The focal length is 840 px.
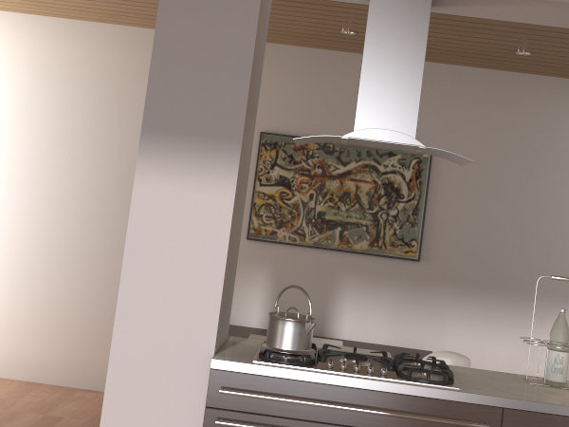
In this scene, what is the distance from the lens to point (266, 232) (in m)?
6.20

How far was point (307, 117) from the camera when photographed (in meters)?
6.20

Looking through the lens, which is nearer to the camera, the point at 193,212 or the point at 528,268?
the point at 193,212

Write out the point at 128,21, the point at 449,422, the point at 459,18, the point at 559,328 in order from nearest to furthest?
the point at 449,422 → the point at 559,328 → the point at 459,18 → the point at 128,21

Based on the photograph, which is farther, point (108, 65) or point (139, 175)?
point (108, 65)

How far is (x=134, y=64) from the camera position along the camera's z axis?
6.28 metres

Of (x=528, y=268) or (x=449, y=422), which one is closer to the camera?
(x=449, y=422)

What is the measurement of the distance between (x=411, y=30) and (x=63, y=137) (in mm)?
3699

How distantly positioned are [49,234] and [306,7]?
2.70m

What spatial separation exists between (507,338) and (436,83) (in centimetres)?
192

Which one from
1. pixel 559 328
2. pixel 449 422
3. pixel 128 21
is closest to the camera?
pixel 449 422

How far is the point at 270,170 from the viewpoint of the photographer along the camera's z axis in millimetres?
6202

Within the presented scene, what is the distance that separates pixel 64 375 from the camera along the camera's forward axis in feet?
20.7

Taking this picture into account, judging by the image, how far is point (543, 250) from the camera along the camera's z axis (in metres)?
6.10

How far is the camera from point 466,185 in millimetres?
6130

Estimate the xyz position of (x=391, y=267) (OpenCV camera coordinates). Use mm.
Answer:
(781, 389, 6166)

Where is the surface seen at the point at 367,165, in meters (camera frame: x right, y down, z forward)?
(0.61, -0.35, 6.16)

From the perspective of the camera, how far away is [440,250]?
6143mm

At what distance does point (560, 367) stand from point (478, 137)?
2.93 metres

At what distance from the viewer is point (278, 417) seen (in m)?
3.20

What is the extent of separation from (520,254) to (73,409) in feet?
10.8

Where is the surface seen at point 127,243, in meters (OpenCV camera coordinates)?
(-0.61, 0.11, 3.30)

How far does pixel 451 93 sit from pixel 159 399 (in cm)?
368
